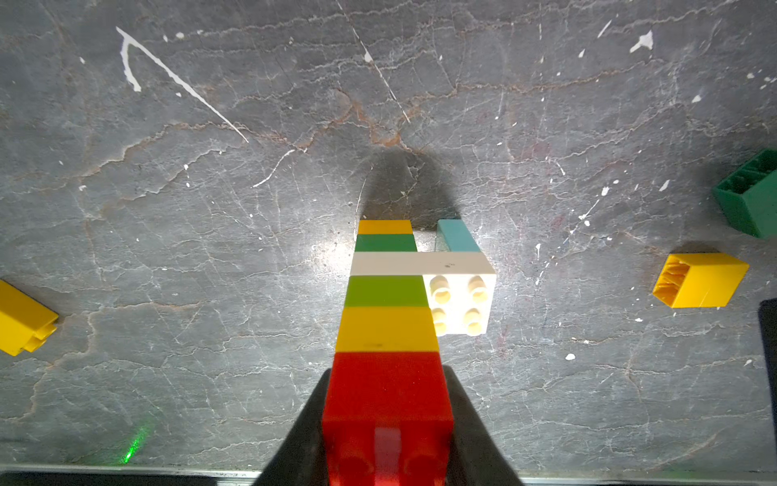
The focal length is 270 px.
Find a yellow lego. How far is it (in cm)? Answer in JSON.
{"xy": [700, 279], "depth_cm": 17.6}
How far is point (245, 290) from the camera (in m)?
0.186
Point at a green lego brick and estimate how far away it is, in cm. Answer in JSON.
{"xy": [376, 290], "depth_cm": 10.4}
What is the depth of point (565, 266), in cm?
18.7
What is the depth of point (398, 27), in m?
0.131
